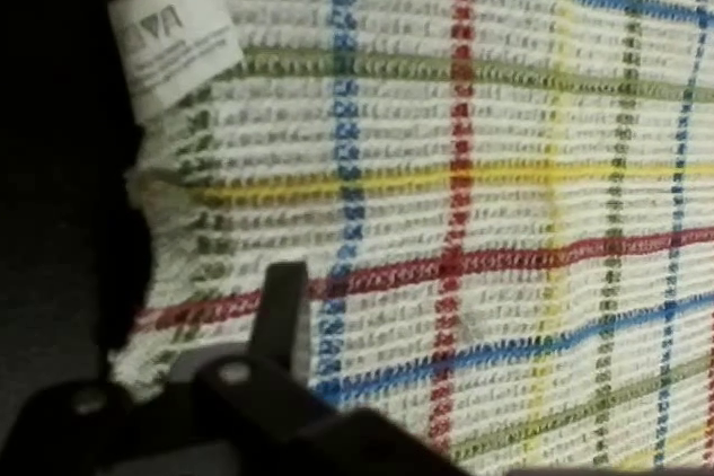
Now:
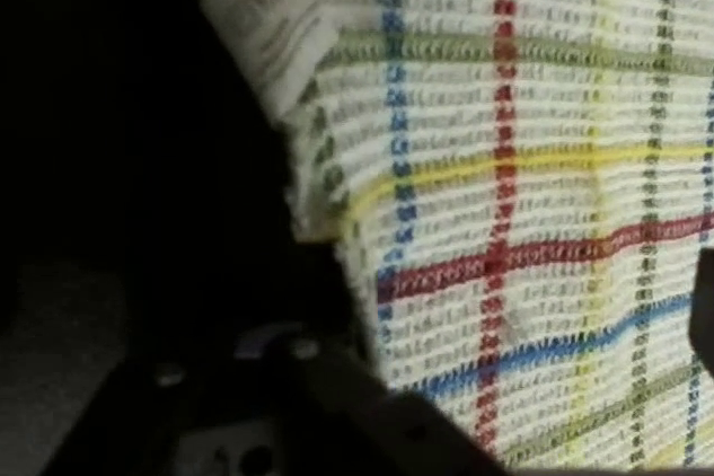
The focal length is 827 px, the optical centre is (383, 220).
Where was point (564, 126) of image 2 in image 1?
[521, 143]
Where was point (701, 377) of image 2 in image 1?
[671, 389]
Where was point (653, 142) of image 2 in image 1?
[617, 161]
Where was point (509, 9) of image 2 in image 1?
[466, 34]
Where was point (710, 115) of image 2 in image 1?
[680, 138]
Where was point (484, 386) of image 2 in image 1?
[438, 380]
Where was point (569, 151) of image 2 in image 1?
[525, 166]
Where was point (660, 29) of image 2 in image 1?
[626, 56]
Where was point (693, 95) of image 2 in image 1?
[661, 118]
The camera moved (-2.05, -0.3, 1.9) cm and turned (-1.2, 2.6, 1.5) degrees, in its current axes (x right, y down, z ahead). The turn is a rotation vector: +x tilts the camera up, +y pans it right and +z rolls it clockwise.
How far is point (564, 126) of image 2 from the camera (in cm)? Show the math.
Match in image 1: (521, 143)
Lens distortion: small
Without the rotation = (521, 143) rotated by (1.2, -2.6, -1.5) degrees = (481, 123)
Parallax in x = 481 - 564 = -83 px
Pixels from centre = 481 - 383 = 98 px
Depth = (focal length × move right - pixels from centre × move ahead) / parallax = (827 × (-2.05) - 98 × 1.9) / (-83) = (-1695.35 - 186.2) / (-83) = -1881.55 / (-83) = 22.7 cm
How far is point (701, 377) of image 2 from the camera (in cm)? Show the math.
Match in image 1: (671, 389)
Lens distortion: small
Without the rotation = (671, 389) rotated by (1.2, -2.6, -1.5) degrees = (633, 362)
Parallax in x = 633 - 701 = -68 px
Pixels from centre = 633 - 383 = 250 px
Depth = (focal length × move right - pixels from centre × move ahead) / parallax = (827 × (-2.05) - 250 × 1.9) / (-68) = (-1695.35 - 475) / (-68) = -2170.35 / (-68) = 31.9 cm
